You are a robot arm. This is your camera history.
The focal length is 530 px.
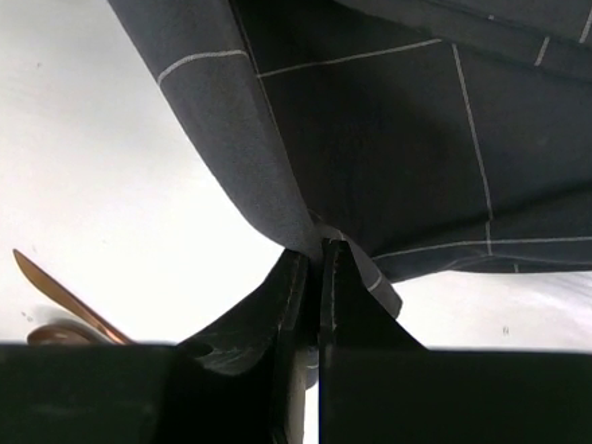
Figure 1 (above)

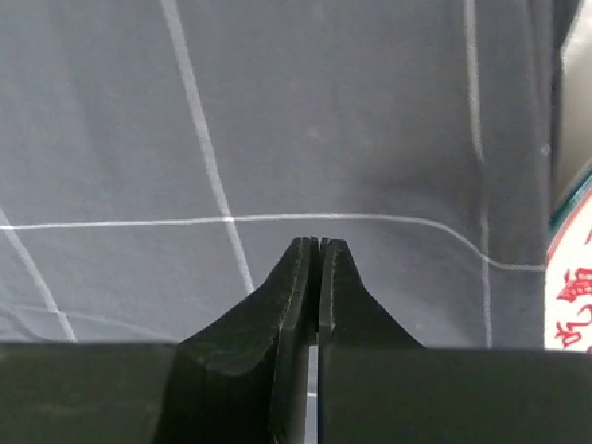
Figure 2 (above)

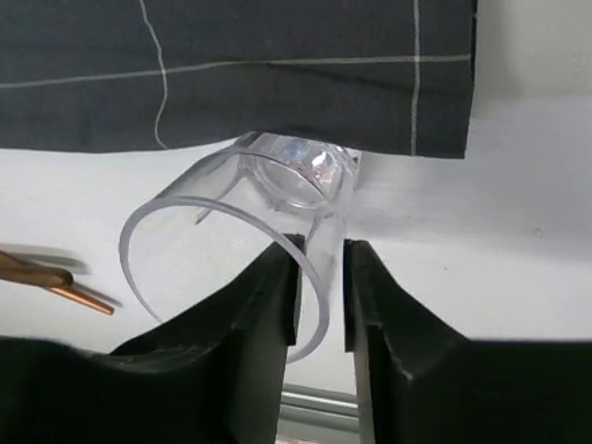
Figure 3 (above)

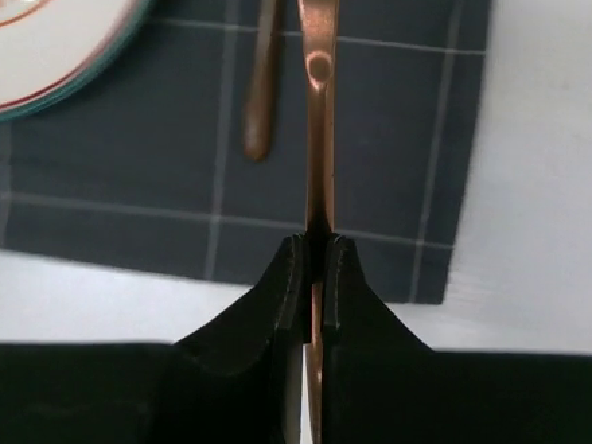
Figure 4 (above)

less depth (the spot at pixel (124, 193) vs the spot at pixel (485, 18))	spot at pixel (485, 18)
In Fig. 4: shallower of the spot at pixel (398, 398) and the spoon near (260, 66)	spot at pixel (398, 398)
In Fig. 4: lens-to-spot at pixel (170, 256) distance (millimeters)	259
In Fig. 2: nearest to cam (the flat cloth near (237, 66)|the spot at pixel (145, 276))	flat cloth near (237, 66)
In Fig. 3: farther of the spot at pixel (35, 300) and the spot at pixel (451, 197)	spot at pixel (35, 300)
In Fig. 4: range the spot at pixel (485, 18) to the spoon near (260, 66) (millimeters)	98
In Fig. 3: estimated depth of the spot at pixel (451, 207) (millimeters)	191
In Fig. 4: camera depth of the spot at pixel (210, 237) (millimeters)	255
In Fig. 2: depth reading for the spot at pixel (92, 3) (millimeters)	152
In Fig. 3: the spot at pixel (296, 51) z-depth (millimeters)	168
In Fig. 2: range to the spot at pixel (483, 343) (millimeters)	168
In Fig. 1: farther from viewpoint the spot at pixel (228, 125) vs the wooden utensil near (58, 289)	wooden utensil near (58, 289)
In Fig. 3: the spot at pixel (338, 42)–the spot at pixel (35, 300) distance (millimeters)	268
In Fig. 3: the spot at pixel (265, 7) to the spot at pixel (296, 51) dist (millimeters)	17
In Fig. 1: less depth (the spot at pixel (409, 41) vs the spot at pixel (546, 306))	spot at pixel (409, 41)
